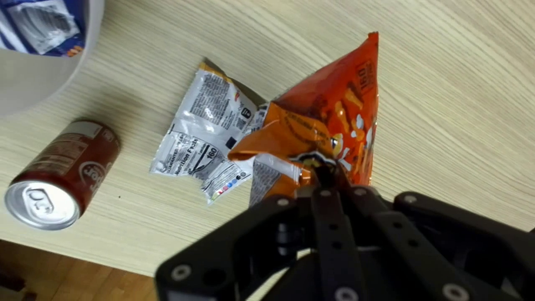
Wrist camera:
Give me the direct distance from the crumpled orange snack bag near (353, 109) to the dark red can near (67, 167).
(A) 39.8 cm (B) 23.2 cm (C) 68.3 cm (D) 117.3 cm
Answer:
B
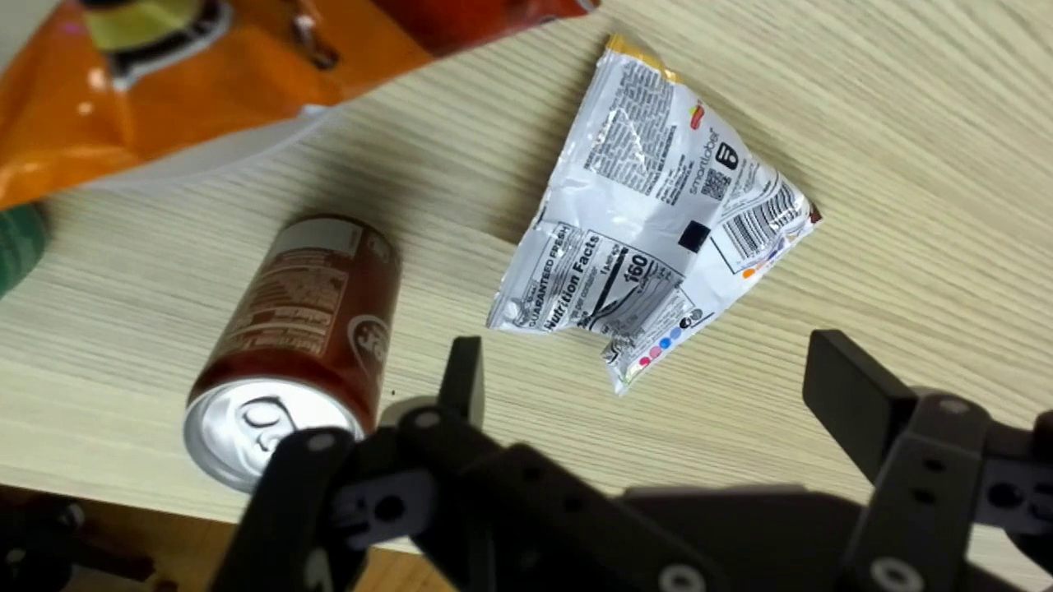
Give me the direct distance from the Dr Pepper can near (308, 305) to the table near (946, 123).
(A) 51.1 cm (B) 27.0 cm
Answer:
B
